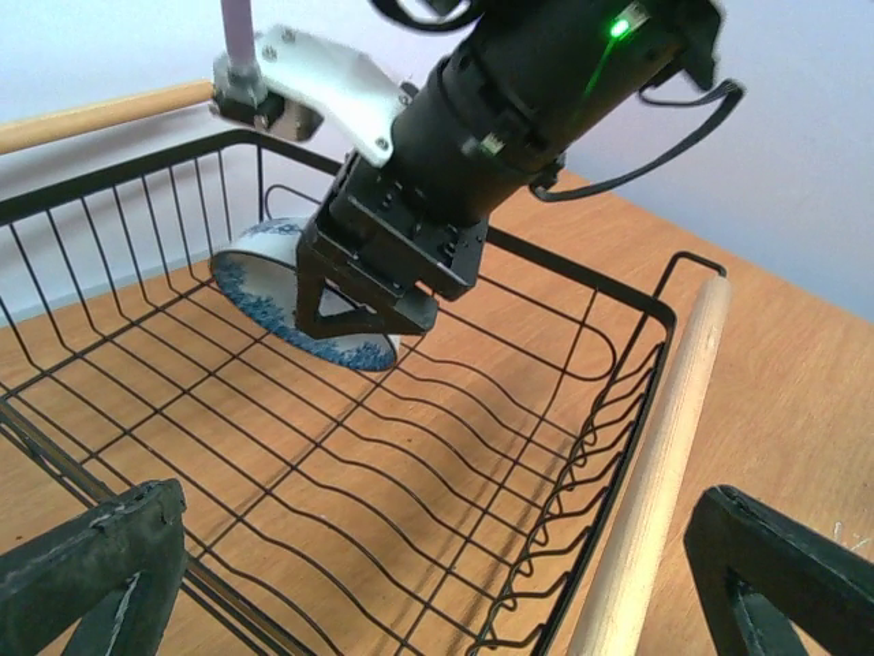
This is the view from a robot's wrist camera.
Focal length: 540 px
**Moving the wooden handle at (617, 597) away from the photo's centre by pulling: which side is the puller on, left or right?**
Right.

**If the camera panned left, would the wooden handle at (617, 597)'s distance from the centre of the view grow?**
Yes.

